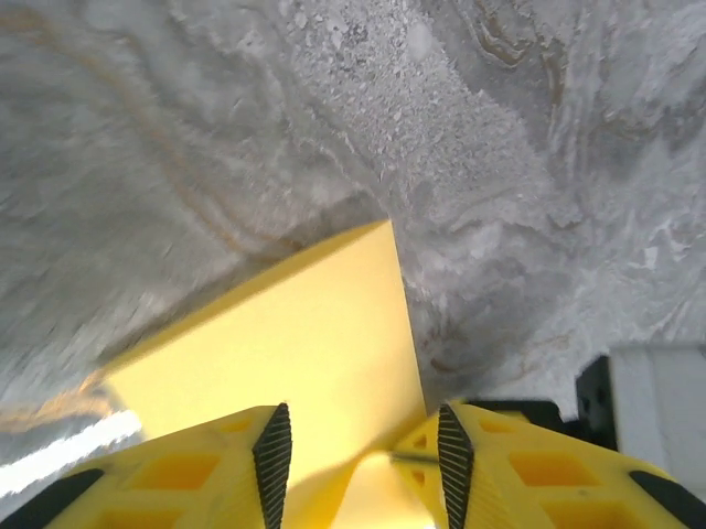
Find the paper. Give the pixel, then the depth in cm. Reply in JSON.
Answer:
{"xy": [288, 343], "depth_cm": 14.4}

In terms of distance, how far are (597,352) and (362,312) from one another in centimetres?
24.9

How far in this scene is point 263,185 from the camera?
0.417 ft

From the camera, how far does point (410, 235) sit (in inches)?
6.71

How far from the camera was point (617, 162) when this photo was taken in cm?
27.0

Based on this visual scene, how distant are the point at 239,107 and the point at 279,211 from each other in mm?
31

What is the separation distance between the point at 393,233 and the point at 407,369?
0.063 m

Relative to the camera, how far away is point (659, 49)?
27.0 cm

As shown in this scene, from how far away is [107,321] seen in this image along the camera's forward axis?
109 millimetres

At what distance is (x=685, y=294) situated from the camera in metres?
0.445

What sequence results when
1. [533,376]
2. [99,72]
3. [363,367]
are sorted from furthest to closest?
[533,376] > [363,367] > [99,72]

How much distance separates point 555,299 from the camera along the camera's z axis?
26.1cm

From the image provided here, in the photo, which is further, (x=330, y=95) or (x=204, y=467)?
(x=330, y=95)

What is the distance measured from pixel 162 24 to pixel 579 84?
20.4 cm

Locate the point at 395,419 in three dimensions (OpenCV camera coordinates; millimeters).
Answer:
(16, 68, 189)

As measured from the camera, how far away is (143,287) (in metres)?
0.113

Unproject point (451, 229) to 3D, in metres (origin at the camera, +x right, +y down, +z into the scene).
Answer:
(0.040, -0.015, 0.185)

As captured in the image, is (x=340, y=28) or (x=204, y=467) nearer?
(x=204, y=467)
